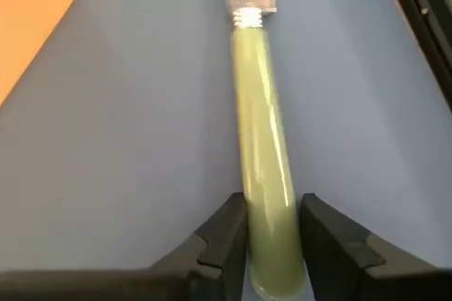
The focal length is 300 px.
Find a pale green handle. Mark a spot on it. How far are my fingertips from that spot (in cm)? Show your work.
Where the fingertips would meet: pixel (266, 215), depth ≈ 10.9 cm
Pale green handle: pixel (278, 272), depth ≈ 9.1 cm
Forward = object depth − fingertip depth = 9.1 − 10.9 = -1.8 cm
Right of the fingertips ≈ 0.2 cm
Down from the fingertips ≈ 1.5 cm
Straight-line distance = √(forward² + right² + down²) = √((-1.8)² + 0.2² + 1.5²) = 2.4 cm
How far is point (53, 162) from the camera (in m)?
0.11
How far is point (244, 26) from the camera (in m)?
0.11
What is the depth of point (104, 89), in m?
0.11
